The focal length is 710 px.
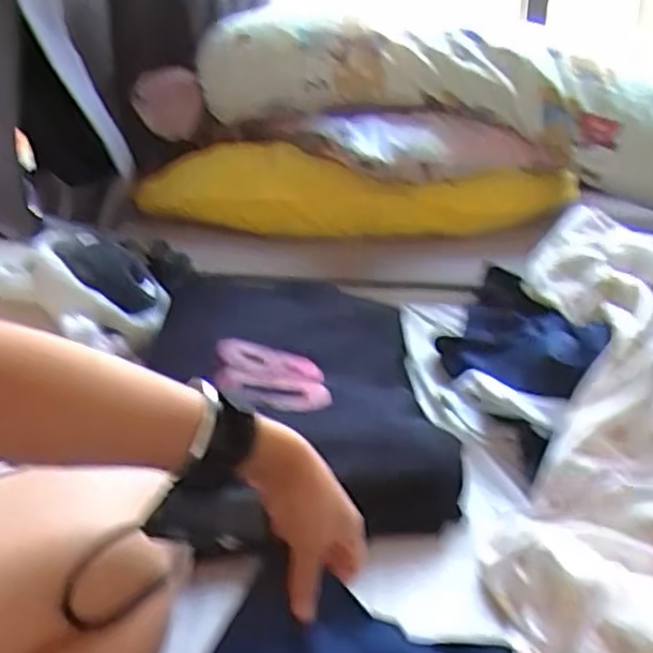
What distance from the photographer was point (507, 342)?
2.531ft

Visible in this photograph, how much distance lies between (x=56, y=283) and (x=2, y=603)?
438mm

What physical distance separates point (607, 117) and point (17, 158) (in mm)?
882

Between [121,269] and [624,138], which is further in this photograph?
[624,138]

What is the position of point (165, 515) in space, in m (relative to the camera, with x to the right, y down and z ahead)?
(-0.095, 0.111, 0.419)

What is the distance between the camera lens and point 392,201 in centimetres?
100.8

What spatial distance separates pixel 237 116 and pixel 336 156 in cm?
24.3

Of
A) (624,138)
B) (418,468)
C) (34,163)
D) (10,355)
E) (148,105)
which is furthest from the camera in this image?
(148,105)

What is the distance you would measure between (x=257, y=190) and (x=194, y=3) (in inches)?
14.19

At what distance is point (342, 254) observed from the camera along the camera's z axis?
1090mm

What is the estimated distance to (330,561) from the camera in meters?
0.511

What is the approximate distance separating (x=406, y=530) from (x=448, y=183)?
0.563 m

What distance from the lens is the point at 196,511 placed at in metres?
0.424

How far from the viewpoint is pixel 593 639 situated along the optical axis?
0.453 meters

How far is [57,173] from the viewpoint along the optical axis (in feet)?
3.578

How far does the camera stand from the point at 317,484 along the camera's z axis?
0.481 metres

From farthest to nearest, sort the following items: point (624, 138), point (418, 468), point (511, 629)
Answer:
point (624, 138) → point (418, 468) → point (511, 629)

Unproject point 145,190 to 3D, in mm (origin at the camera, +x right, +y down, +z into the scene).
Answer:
(-289, -217, 1120)

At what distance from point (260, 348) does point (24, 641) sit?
0.384 meters

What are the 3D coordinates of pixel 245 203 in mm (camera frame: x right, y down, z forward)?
(-125, -189, 1087)

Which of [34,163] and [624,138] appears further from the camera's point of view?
[34,163]

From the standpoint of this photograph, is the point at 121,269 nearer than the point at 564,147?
Yes

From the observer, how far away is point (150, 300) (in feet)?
2.678
